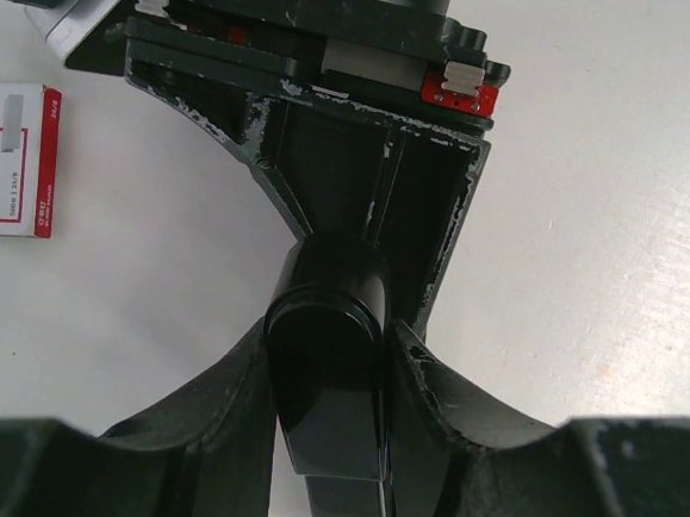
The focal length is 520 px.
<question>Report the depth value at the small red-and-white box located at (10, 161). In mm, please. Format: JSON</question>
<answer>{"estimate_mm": 227}</answer>
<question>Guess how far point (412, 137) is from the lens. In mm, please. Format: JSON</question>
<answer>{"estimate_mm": 131}</answer>
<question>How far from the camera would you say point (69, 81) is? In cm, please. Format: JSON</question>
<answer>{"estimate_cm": 24.0}</answer>
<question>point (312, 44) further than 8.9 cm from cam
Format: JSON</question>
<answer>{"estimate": true}</answer>
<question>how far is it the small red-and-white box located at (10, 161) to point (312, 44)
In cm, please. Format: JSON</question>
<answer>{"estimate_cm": 17.2}</answer>
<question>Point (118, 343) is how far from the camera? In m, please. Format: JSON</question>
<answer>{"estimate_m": 0.232}</answer>
